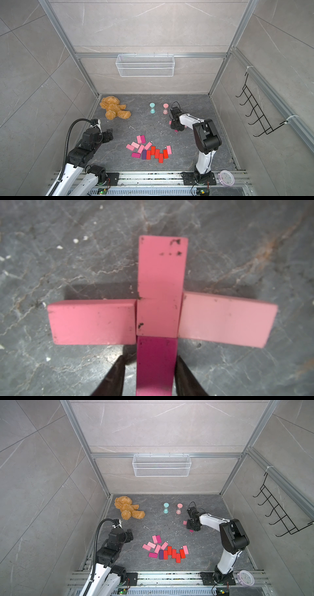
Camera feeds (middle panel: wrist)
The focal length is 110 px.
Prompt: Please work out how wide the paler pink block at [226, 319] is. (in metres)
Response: 0.030 m

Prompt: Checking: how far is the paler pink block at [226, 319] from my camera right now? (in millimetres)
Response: 73 mm

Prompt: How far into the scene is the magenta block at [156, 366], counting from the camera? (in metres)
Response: 0.080 m

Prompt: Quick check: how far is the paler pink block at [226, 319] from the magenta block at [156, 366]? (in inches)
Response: 2.2 in

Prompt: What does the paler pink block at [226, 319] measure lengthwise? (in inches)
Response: 2.4 in

